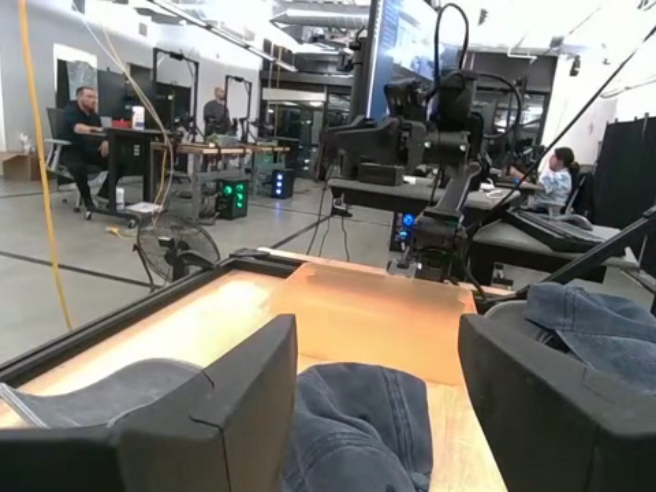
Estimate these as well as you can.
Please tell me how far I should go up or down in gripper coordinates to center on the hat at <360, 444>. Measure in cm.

Go 17.0 cm down.

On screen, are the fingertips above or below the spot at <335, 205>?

The fingertips appear below the spot at <335, 205> in the shot.

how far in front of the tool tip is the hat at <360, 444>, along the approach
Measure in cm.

It's 13.9 cm.

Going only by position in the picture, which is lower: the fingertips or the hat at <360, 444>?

In the picture, the hat at <360, 444> appears lower than the fingertips.

